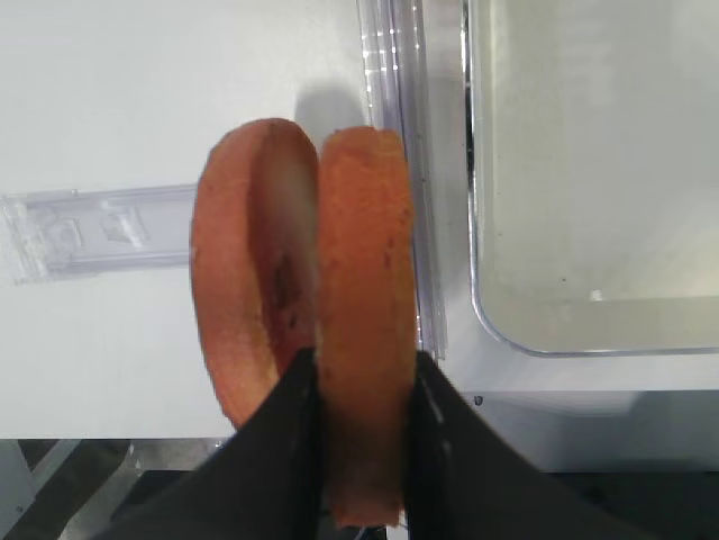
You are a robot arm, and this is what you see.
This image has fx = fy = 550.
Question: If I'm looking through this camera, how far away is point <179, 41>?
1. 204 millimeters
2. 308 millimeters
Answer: 1

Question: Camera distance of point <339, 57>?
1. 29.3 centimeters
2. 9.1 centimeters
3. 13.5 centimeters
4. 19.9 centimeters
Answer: 4

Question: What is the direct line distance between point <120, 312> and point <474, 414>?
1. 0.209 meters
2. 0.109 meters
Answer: 1

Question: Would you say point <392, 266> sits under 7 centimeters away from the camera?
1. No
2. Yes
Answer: 1

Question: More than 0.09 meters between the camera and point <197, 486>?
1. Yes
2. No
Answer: 2

